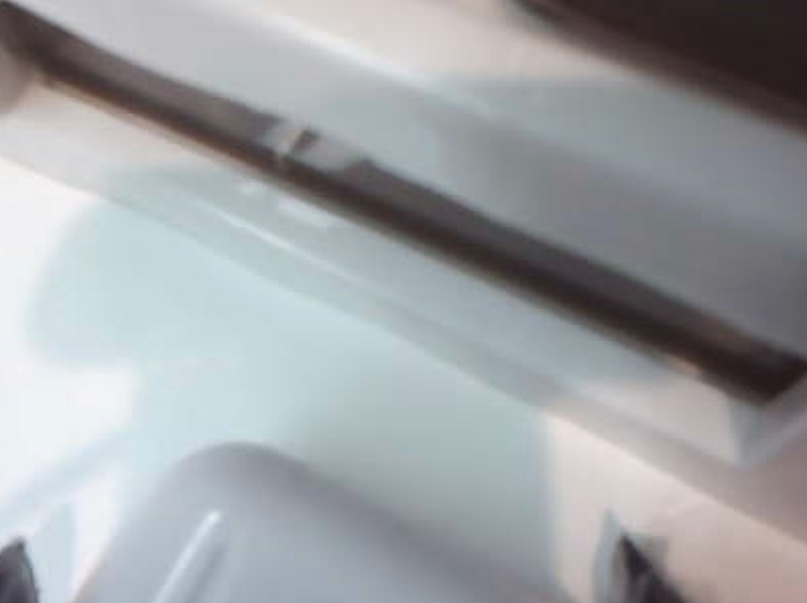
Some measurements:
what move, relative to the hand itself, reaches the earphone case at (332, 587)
The arm brings its fingertips to the earphone case at (332, 587) by translating the gripper 0.0 inches right, 0.4 inches down and 0.3 inches forward.

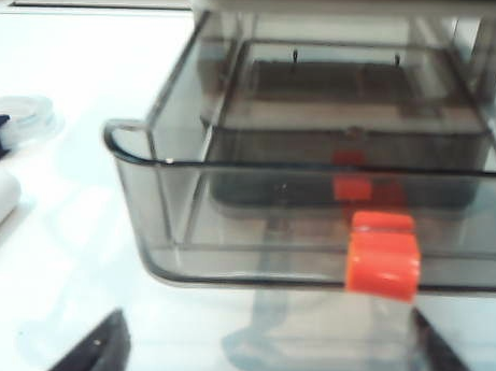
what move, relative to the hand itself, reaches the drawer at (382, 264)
The arm brings its fingertips to the drawer at (382, 264) by translating the gripper 1.0 inches right, 0.1 inches up and 0.6 inches forward.

